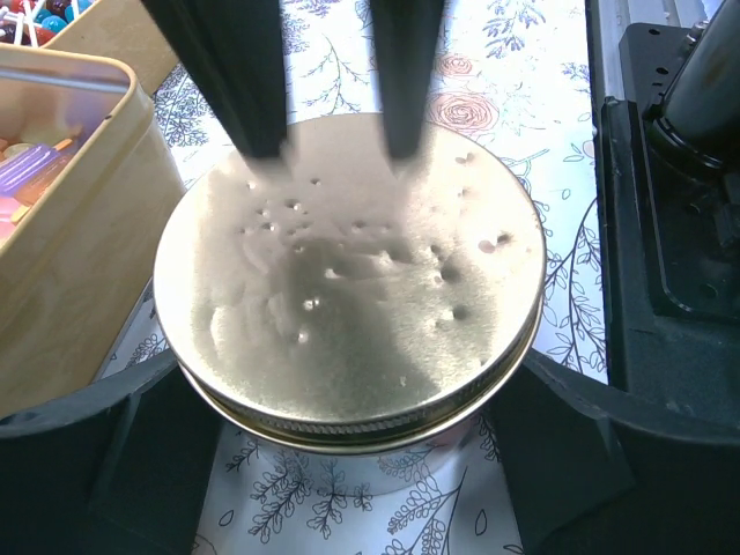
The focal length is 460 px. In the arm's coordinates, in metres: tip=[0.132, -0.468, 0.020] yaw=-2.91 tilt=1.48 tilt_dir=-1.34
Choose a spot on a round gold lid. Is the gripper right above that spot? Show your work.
Round gold lid: pixel (350, 295)
Spot straight below the gripper: (356, 336)
Gap right in the picture ~ -0.001 m
Gap up in the picture ~ -0.025 m (measured in the arm's xy plane; from this camera angle, the point appears above the landing spot)
Picture right, in the arm's axes = (cos(yaw), sin(yaw)) = (cos(-2.91), sin(-2.91)) = (-0.973, -0.230)
Picture up, in the arm's axes = (-sin(yaw), cos(yaw)) = (0.230, -0.973)
Move = gap right * picture right + gap up * picture up = -0.001 * (-0.973, -0.230) + (-0.025) * (0.230, -0.973) = (-0.005, 0.025) m
Target = tip + move = (0.132, -0.468) + (-0.005, 0.025) = (0.127, -0.443) m
Distance to move = sqrt((-0.005)**2 + 0.025**2) = 0.025 m
Lined up (within 0.02 m)? 0.025 >= 0.02, so no
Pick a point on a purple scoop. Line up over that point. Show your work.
Purple scoop: pixel (24, 167)
Spot straight below the gripper: (356, 336)
Gap right in the picture ~ -0.130 m
Gap up in the picture ~ 0.066 m
Picture right, in the arm's axes = (cos(yaw), sin(yaw)) = (cos(-2.91), sin(-2.91)) = (-0.973, -0.230)
Picture up, in the arm's axes = (-sin(yaw), cos(yaw)) = (0.230, -0.973)
Move = gap right * picture right + gap up * picture up = -0.130 * (-0.973, -0.230) + 0.066 * (0.230, -0.973) = (0.142, -0.034) m
Target = tip + move = (0.132, -0.468) + (0.142, -0.034) = (0.274, -0.502) m
Distance to move = sqrt(0.142**2 + (-0.034)**2) = 0.146 m
Lined up to begin with (within 0.02 m)? 0.146 >= 0.02, so no
